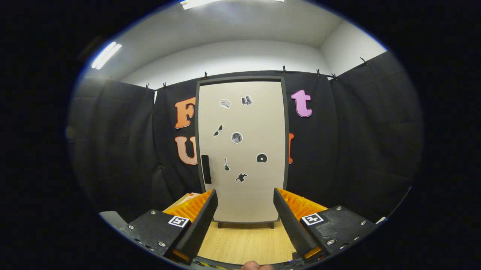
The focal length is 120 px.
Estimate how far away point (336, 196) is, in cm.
78.8
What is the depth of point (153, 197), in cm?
82.2
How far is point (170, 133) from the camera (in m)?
1.036
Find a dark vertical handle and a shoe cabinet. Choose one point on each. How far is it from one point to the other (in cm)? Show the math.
Dark vertical handle: at (206, 169), depth ≈ 44.7 cm
Shoe cabinet: at (242, 150), depth ≈ 45.0 cm
Offset across the image ≈ 16.5 cm
Depth offset = 45.0 - 44.7 = 0.3 cm
Straight-line distance = sqrt(offset across the image^2 + depth offset^2) = sqrt(16.5^2 + 0.3^2) = 16.5 cm
